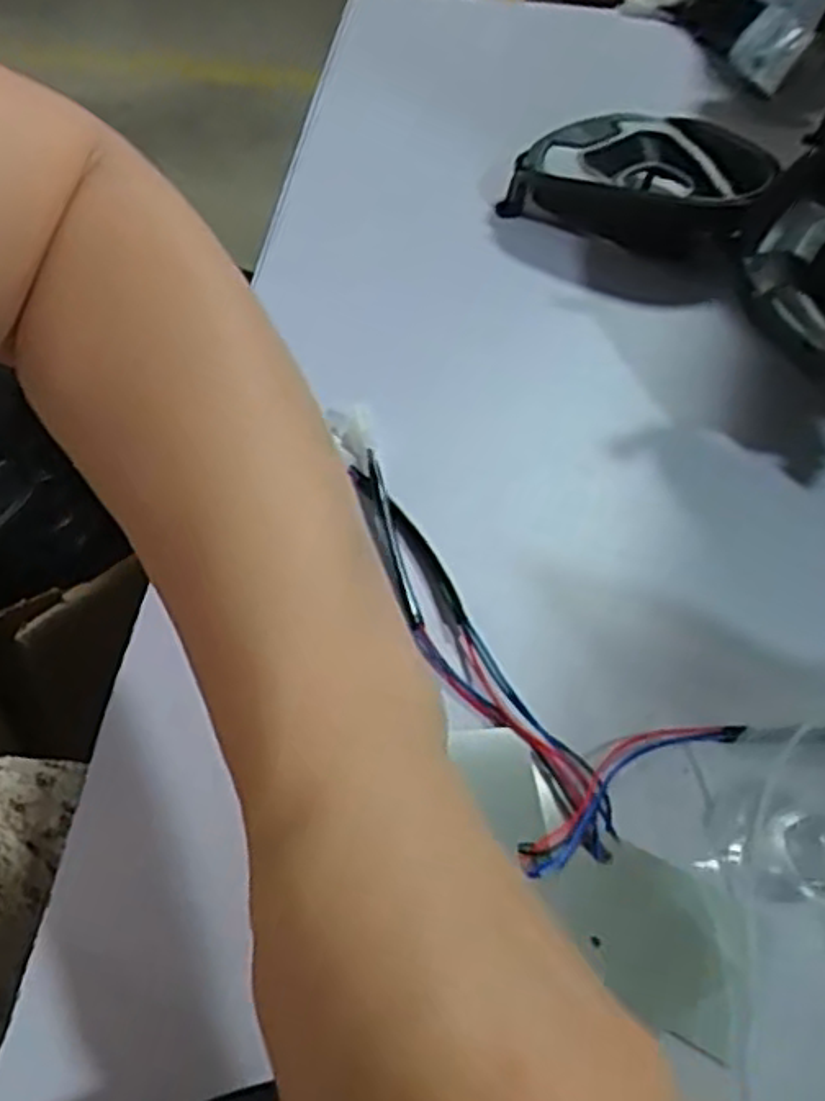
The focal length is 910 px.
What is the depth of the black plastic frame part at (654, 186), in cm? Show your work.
Opposite edges: (521, 153), (748, 212)
Actual size ~ 15.2 cm
Size in pixels = sqrt((748 - 521)**2 + (212 - 153)**2) = 235 px
Depth = focal length * actual size / size in pixels = 910 * 15.2 / 235 = 58.9 cm
